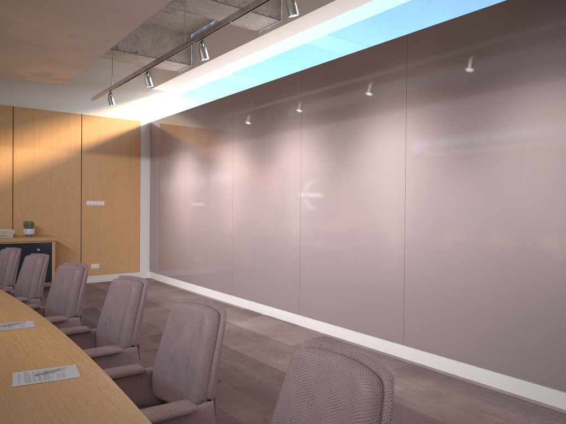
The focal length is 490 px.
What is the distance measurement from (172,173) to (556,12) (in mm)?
6581

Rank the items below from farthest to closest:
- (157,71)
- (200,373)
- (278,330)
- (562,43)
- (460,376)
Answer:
(157,71), (278,330), (460,376), (562,43), (200,373)

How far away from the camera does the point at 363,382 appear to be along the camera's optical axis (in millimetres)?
1371

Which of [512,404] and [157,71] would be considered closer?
[512,404]

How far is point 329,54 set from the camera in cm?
592

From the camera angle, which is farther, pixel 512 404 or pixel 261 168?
pixel 261 168

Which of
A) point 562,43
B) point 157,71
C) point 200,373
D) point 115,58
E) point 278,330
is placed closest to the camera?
point 200,373

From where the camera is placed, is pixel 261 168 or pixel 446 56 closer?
pixel 446 56

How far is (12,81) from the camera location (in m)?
8.11

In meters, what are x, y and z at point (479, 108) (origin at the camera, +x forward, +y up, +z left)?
(3.98, 0.84, -1.60)

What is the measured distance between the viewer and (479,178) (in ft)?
13.1

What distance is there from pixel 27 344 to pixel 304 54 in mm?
4996

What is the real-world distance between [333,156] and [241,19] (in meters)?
2.21

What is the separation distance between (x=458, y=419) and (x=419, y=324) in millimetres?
1216

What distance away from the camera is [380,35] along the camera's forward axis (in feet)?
17.3

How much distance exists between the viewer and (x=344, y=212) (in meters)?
5.23

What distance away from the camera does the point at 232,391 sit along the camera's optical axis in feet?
12.3

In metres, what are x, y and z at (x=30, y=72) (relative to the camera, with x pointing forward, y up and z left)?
(6.24, 1.78, 3.22)

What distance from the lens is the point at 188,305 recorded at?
237cm

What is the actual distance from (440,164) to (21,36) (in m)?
4.24

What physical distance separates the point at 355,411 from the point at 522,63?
10.8 ft

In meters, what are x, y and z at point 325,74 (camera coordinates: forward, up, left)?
(5.48, 1.54, -0.47)

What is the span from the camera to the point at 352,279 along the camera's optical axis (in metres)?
5.14
